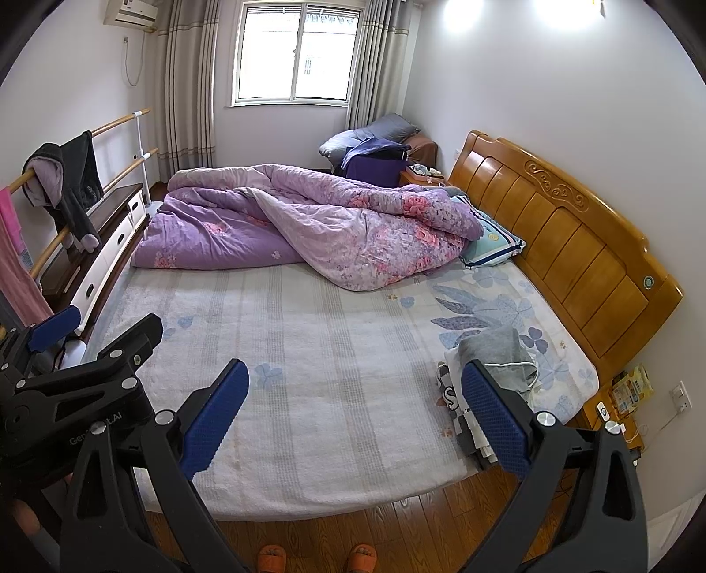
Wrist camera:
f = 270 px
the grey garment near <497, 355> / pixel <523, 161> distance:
122.0 cm
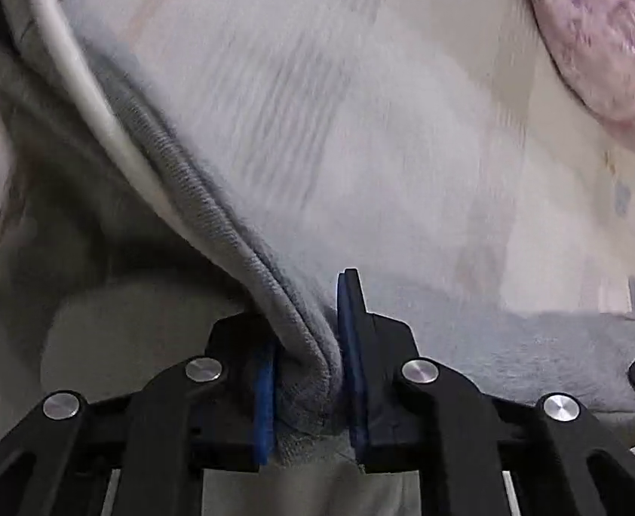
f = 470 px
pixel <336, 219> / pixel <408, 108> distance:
10.7 cm
